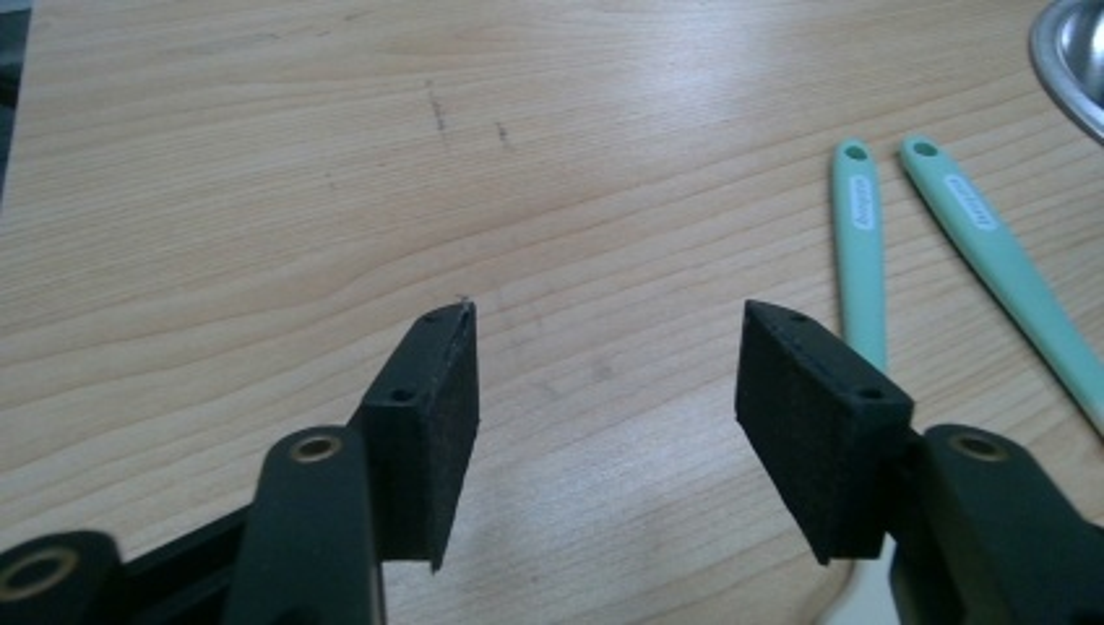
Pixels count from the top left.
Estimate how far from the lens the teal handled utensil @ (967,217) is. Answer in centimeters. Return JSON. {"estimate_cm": 18.3}
